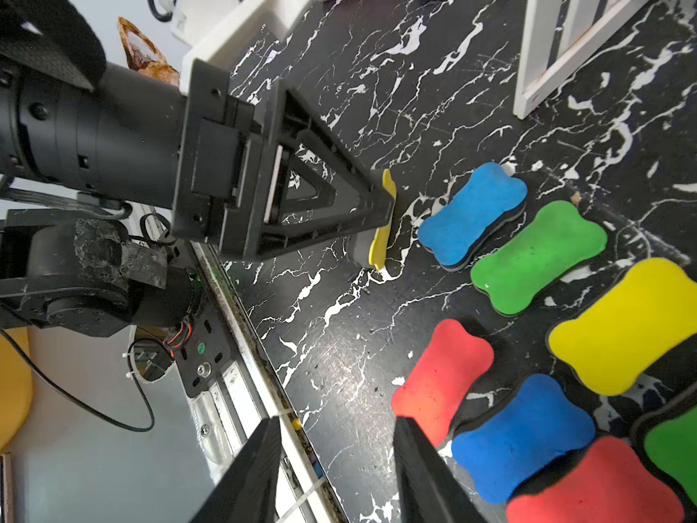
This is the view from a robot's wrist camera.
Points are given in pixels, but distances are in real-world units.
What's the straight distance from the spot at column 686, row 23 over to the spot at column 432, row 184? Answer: Roughly 175 millimetres.
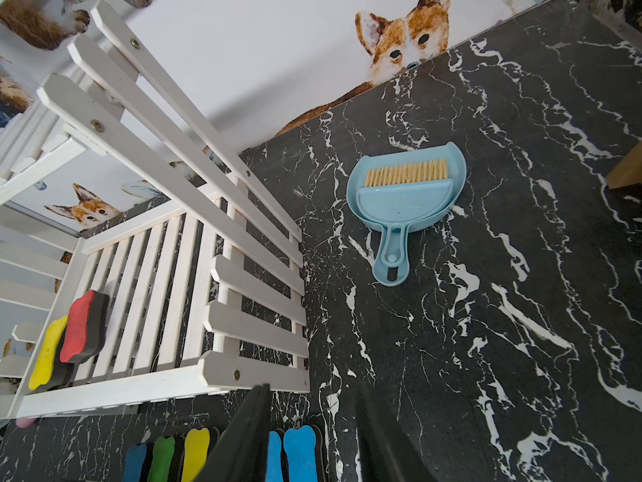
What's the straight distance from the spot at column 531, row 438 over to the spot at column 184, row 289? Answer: Roughly 332 millimetres.
